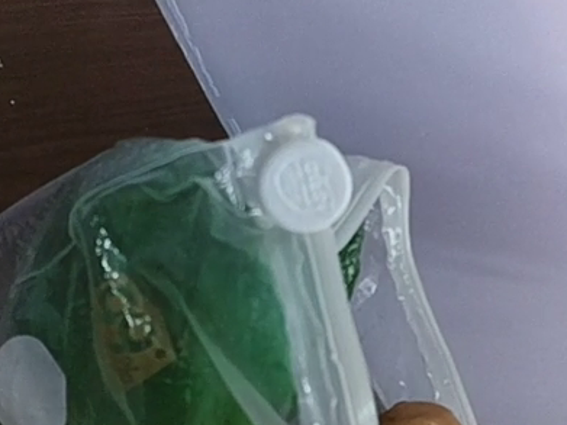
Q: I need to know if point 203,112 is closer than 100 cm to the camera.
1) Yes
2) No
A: 1) Yes
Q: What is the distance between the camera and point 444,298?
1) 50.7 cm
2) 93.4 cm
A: 1) 50.7 cm
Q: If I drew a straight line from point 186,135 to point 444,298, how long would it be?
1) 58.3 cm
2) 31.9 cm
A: 2) 31.9 cm
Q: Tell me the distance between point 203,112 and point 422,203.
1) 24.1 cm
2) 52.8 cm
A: 1) 24.1 cm
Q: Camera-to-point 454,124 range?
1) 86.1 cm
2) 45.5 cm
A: 2) 45.5 cm
